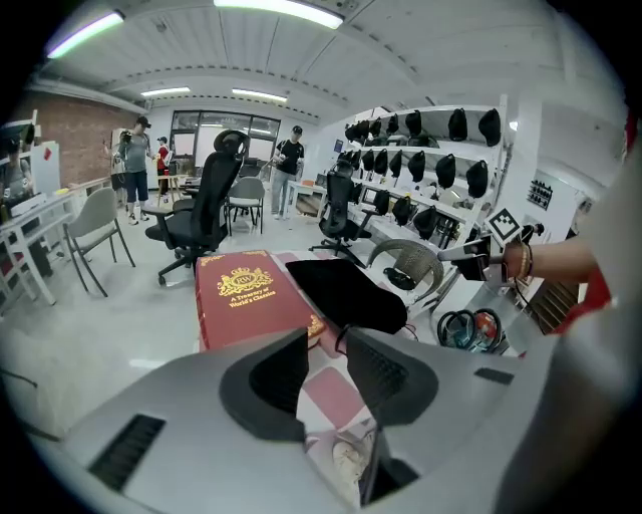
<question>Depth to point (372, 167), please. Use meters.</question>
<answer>1.567 meters</answer>
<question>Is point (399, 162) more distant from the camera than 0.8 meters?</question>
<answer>yes</answer>
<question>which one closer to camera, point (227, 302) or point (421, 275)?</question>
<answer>point (227, 302)</answer>
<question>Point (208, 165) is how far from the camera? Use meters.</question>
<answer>0.616 meters</answer>
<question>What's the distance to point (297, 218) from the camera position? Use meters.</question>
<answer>3.170 meters</answer>
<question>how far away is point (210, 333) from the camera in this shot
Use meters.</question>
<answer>0.170 meters</answer>
